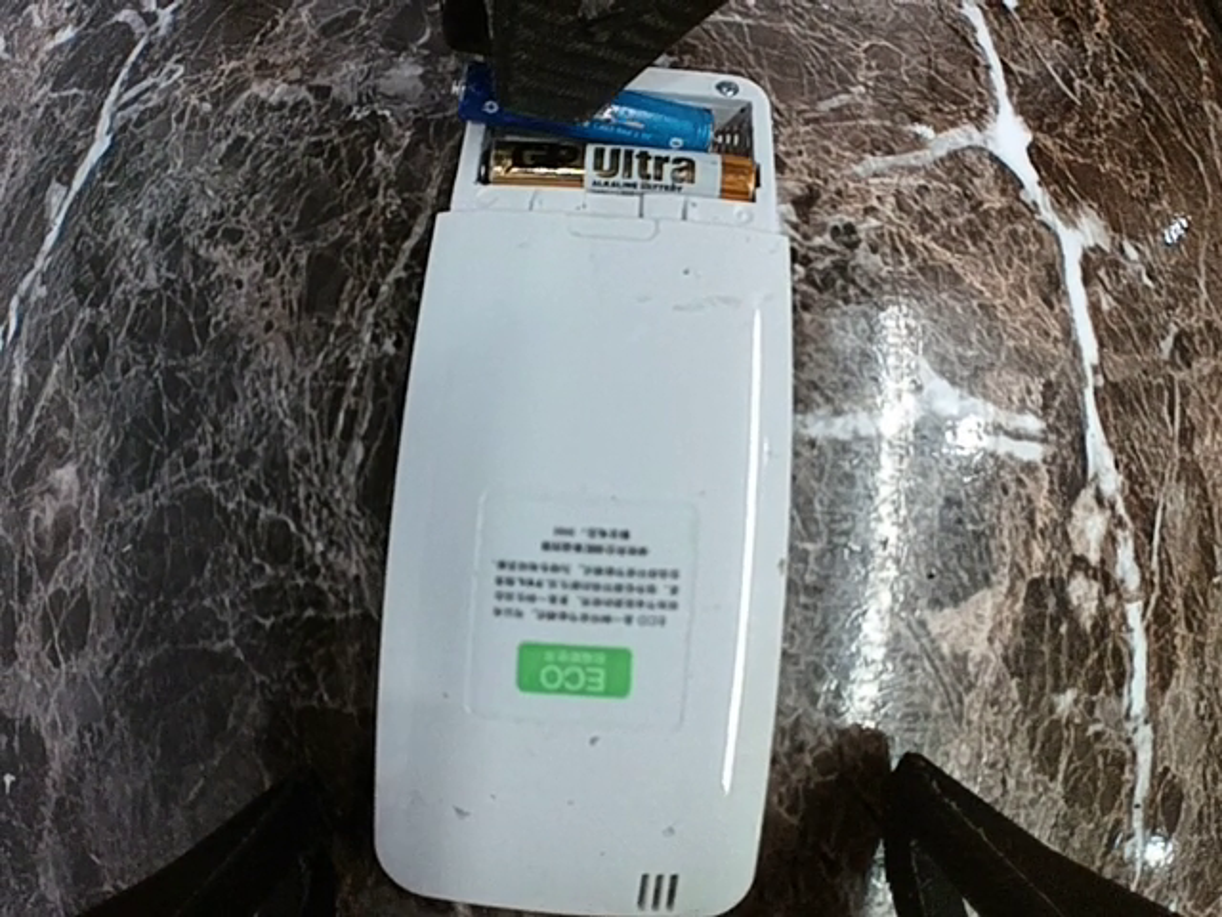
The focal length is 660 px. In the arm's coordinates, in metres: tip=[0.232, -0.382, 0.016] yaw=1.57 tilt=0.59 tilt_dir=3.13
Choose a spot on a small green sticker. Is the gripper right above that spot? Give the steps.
Small green sticker: at (548, 667)
Where the gripper would land: (610, 808)
Error right in the picture ≈ -0.008 m
Error up in the picture ≈ 0.026 m
Picture right, in the arm's axes = (cos(yaw), sin(yaw)) = (cos(1.57), sin(1.57)) = (0.001, 1.000)
Picture up, in the arm's axes = (-sin(yaw), cos(yaw)) = (-1.000, 0.001)
Move = error right * picture right + error up * picture up = -0.008 * (0.001, 1.000) + 0.026 * (-1.000, 0.001) = (-0.026, -0.008) m
New position = tip + move = (0.232, -0.382) + (-0.026, -0.008) = (0.206, -0.390) m
Length of the move = sqrt((-0.026)^2 + (-0.008)^2) = 0.027 m
Lined up (within 0.02 m)? 0.027 >= 0.02, so no
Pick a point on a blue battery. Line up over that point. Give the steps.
Blue battery: at (638, 119)
Where the gripper would land: (610, 808)
Error right in the picture ≈ 0.007 m
Error up in the picture ≈ 0.109 m
Picture right, in the arm's axes = (cos(yaw), sin(yaw)) = (cos(1.57), sin(1.57)) = (0.001, 1.000)
Picture up, in the arm's axes = (-sin(yaw), cos(yaw)) = (-1.000, 0.001)
Move = error right * picture right + error up * picture up = 0.007 * (0.001, 1.000) + 0.109 * (-1.000, 0.001) = (-0.109, 0.007) m
New position = tip + move = (0.232, -0.382) + (-0.109, 0.007) = (0.123, -0.375) m
Length of the move = sqrt((-0.109)^2 + 0.007^2) = 0.109 m
Lined up to begin with (within 0.02 m)? 0.109 >= 0.02, so no
